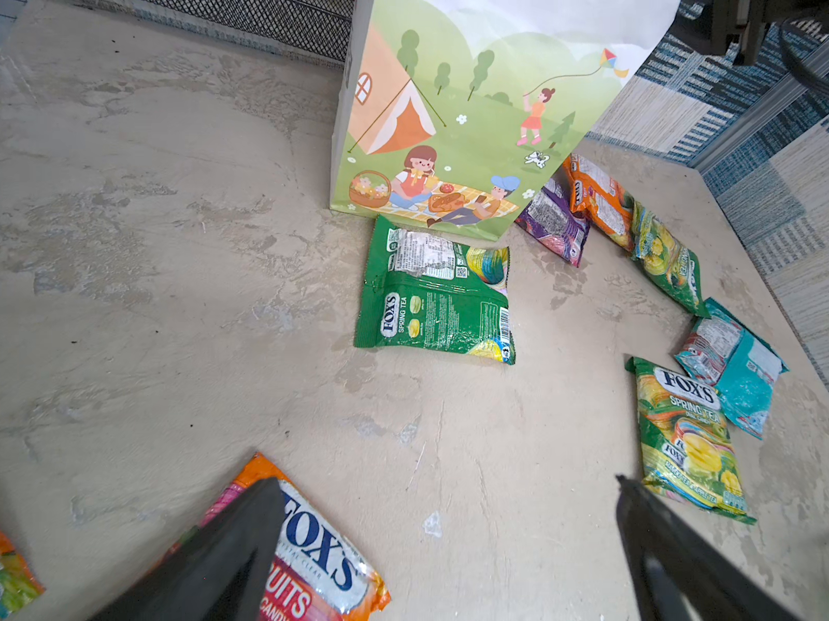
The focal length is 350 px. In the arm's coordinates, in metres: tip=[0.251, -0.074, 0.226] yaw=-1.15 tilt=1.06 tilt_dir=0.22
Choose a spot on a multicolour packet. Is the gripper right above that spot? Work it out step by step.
Multicolour packet: pixel (313, 554)
Going straight down, the gripper lands at: (347, 523)
Gap right in the picture: about -0.023 m
Gap up in the picture: about -0.016 m
Picture right, in the arm's axes = (cos(yaw), sin(yaw)) = (cos(-1.15), sin(-1.15)) = (0.408, -0.913)
Picture up, in the arm's axes = (-sin(yaw), cos(yaw)) = (0.913, 0.408)
Move = gap right * picture right + gap up * picture up = -0.023 * (0.408, -0.913) + (-0.016) * (0.913, 0.408) = (-0.024, 0.014) m
Target = tip + move = (0.251, -0.074) + (-0.024, 0.014) = (0.227, -0.060) m
Length of the move = sqrt((-0.024)^2 + 0.014^2) = 0.028 m
Lined up (within 0.02 m)? 0.028 >= 0.02, so no
